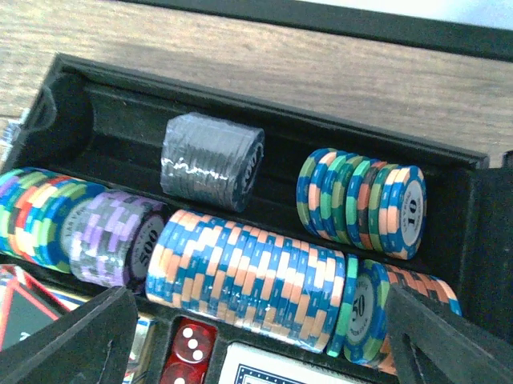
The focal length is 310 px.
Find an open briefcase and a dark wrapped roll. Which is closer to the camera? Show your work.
Open briefcase: pixel (265, 120), depth ~ 14.4 cm
Dark wrapped roll: pixel (212, 159), depth ~ 12.4 cm
Compare the depths: 12.4 < 14.4
Closer: dark wrapped roll
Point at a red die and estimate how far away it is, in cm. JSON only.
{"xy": [188, 347], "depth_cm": 12.8}
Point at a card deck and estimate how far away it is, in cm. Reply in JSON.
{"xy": [269, 372], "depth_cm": 12.0}
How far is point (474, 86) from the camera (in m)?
0.175
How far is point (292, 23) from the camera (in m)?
0.194
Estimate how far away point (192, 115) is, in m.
0.133
